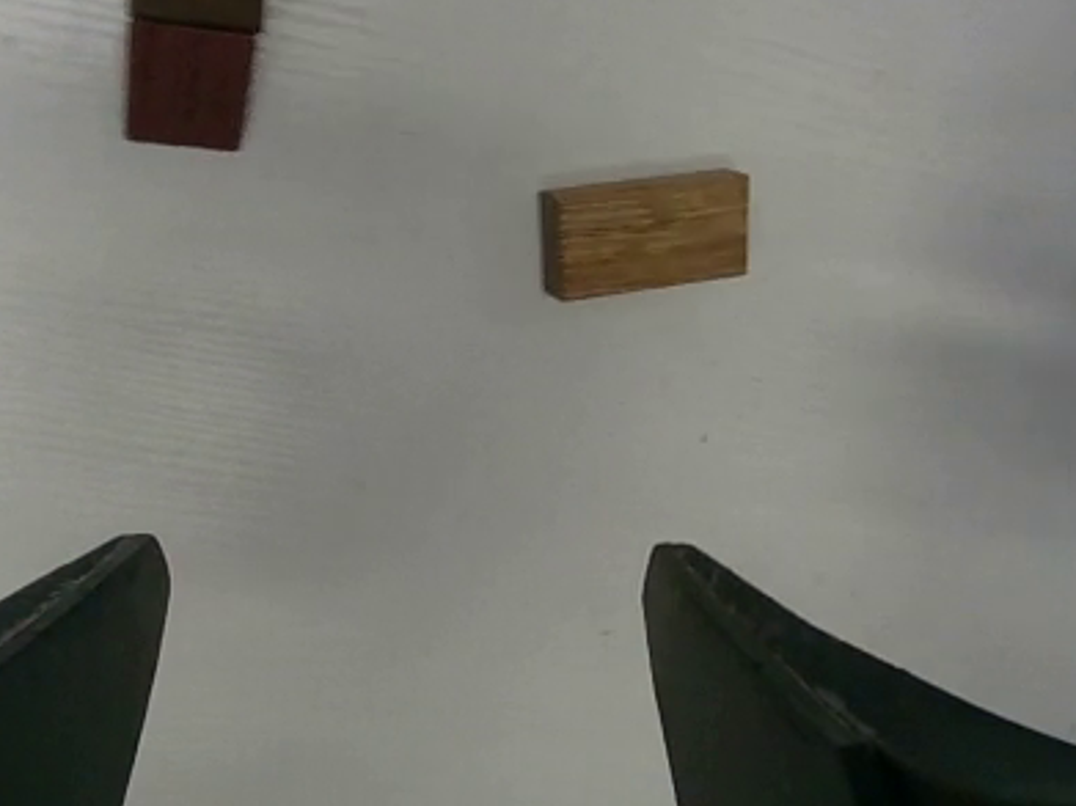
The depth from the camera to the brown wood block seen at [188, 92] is 260 mm.
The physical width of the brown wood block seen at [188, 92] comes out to 28 mm.
